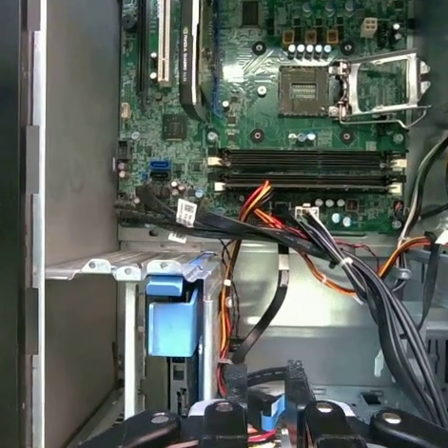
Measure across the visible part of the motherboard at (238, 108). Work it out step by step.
True size ≈ 24.1 cm
Edges: (121, 104), (413, 114)
Apparent size = sqrt((413 - 121)^2 + (114 - 104)^2) = 292 px
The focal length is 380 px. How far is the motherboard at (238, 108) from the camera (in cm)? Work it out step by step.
Distance = focal length * true size / apparent size = 380 * 24.1 / 292 = 31.4 cm
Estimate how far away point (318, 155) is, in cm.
31.2
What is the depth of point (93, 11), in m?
0.272
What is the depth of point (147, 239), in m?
0.337
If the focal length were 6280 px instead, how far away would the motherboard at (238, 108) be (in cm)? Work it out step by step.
Distance = focal length * true size / apparent size = 6280 * 24.1 / 292 = 518.3 cm
